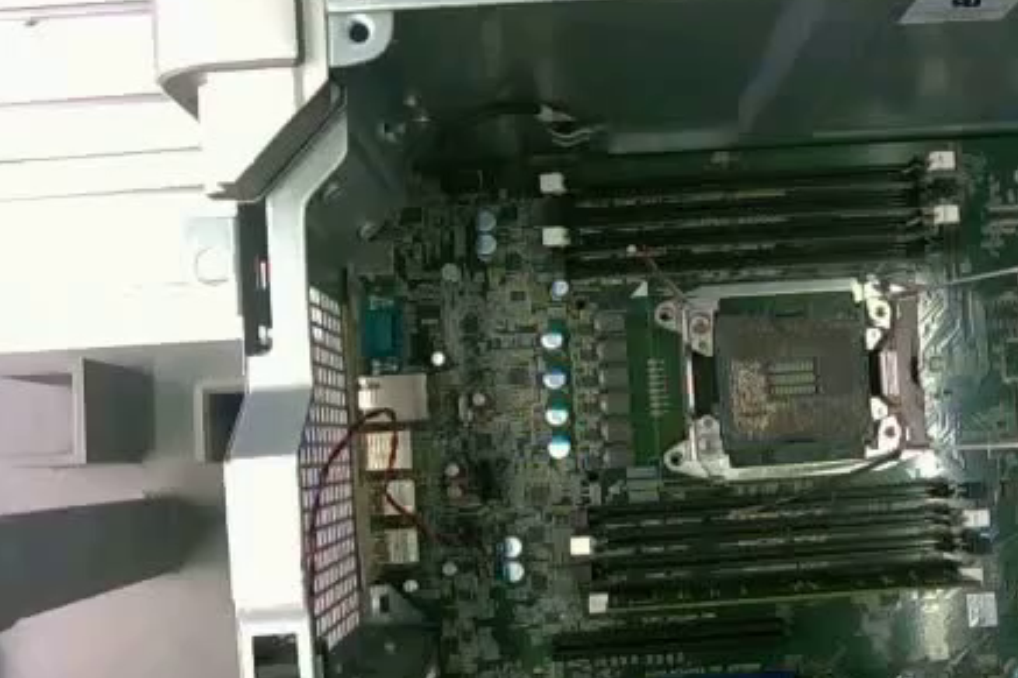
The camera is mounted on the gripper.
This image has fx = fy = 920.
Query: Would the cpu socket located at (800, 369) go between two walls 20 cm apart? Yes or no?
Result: yes
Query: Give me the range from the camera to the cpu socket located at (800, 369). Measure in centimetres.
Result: 35.8 cm
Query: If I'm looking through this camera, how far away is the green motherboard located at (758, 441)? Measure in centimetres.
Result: 35.5 cm
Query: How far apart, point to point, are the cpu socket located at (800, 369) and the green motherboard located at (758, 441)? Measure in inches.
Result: 1.3 in
